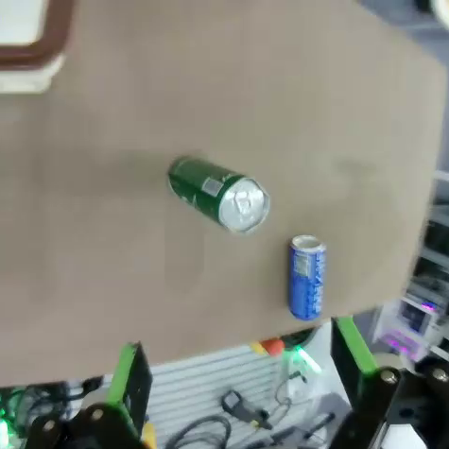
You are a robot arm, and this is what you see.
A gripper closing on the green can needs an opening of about 0.047 metres.
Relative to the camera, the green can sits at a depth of 0.295 metres.
